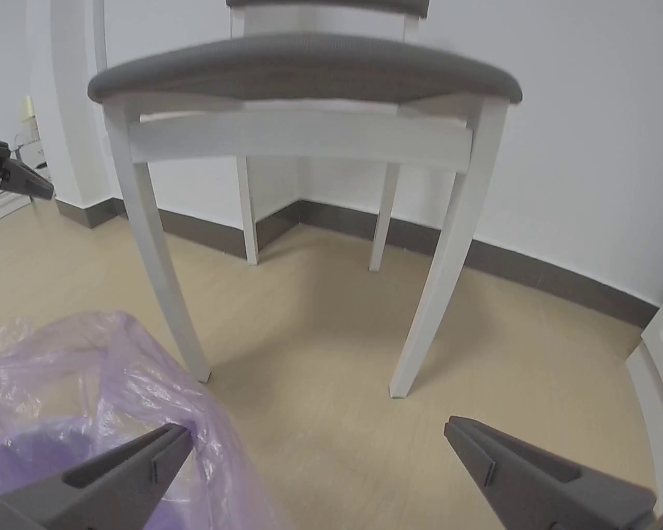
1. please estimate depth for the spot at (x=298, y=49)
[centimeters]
Roughly 15.6 centimeters.
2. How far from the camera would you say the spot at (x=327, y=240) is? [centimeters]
Roughly 84.8 centimeters from the viewpoint.
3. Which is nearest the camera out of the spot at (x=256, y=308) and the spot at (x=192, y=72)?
Going with the spot at (x=192, y=72).
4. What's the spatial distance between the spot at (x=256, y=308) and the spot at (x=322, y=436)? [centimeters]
I get 31.1 centimeters.
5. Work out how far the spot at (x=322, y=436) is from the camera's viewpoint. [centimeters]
The depth is 33.9 centimeters.
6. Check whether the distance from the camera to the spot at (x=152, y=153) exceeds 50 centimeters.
no
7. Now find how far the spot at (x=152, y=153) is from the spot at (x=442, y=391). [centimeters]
Around 51.9 centimeters, point to point.
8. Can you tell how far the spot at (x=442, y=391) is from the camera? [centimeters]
The spot at (x=442, y=391) sits about 41.2 centimeters away.
